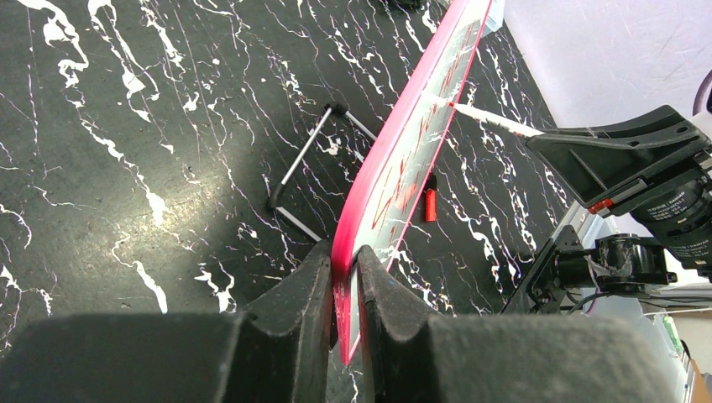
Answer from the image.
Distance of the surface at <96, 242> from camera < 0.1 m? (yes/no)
no
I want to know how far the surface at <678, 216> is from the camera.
roughly 0.323 m
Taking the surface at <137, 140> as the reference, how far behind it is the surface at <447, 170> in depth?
roughly 0.212 m
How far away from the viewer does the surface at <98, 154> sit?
roughly 0.281 m
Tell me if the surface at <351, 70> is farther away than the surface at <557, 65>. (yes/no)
no
